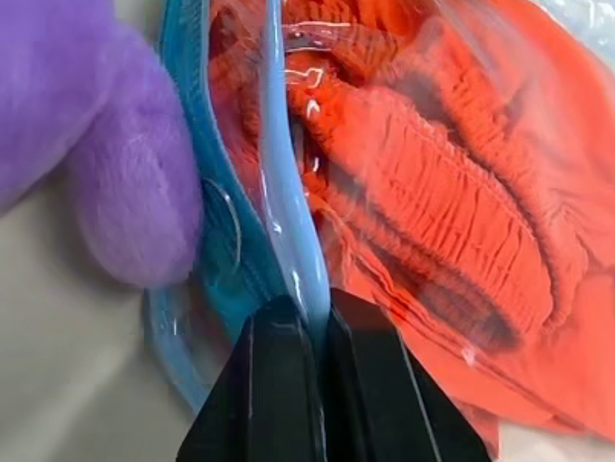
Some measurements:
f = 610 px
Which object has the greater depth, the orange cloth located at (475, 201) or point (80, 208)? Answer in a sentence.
Of the orange cloth located at (475, 201) and point (80, 208), the one farther from the camera is the orange cloth located at (475, 201).
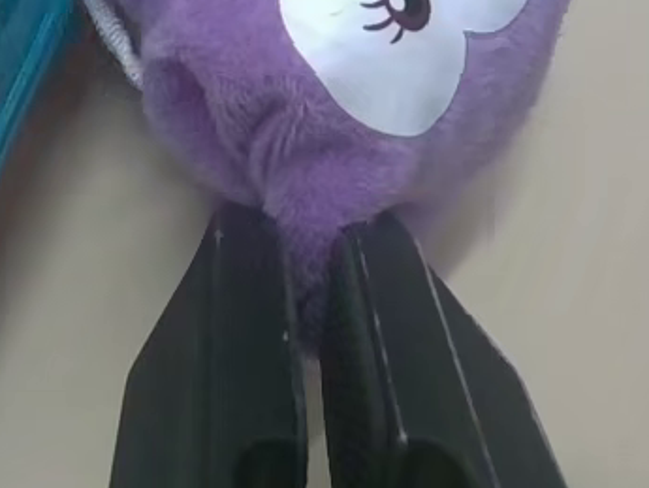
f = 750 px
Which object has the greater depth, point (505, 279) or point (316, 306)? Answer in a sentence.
Of point (505, 279) and point (316, 306), the one farther from the camera is point (505, 279).
